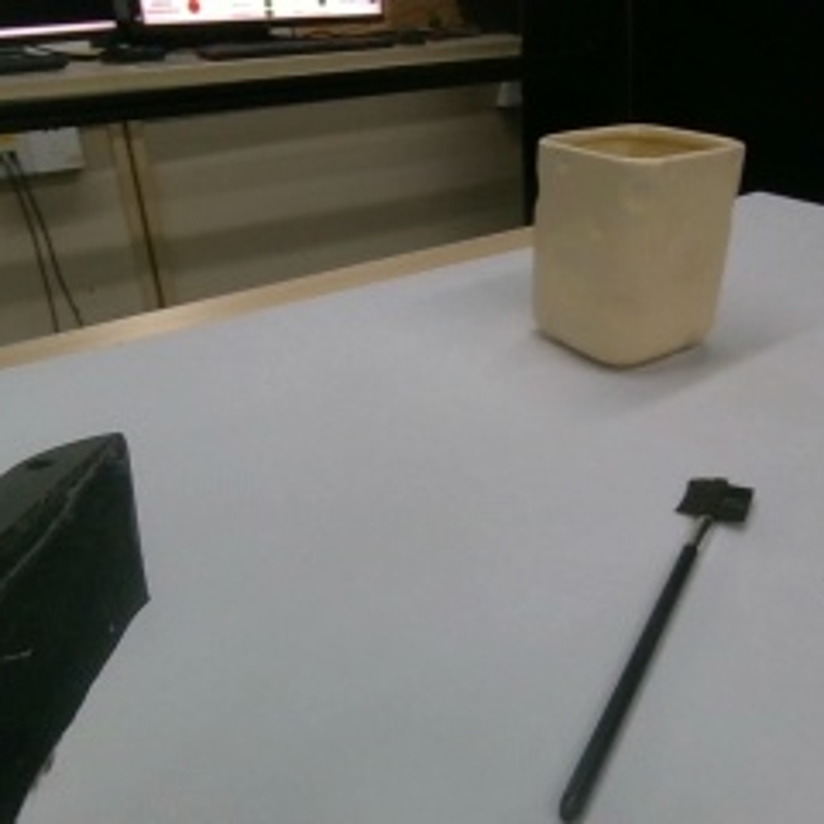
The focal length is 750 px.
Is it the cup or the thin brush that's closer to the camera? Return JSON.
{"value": "thin brush"}
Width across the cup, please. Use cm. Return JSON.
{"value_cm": 9.9}
